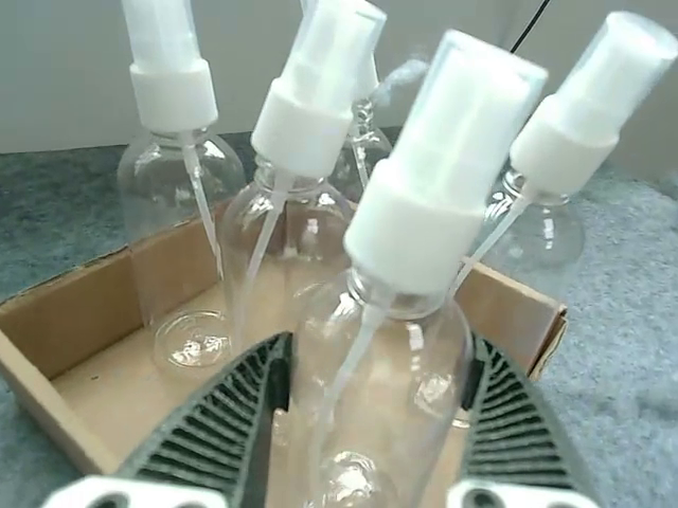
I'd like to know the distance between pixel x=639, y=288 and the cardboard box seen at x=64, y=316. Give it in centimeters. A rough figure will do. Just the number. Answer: 30
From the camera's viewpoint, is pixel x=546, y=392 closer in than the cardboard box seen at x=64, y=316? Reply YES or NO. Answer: NO.
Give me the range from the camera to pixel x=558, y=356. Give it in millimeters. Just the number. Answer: 232
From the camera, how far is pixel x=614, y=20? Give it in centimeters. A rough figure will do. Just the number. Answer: 11
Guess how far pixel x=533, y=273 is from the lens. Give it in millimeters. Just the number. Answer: 154
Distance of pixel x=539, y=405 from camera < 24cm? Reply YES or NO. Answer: YES.
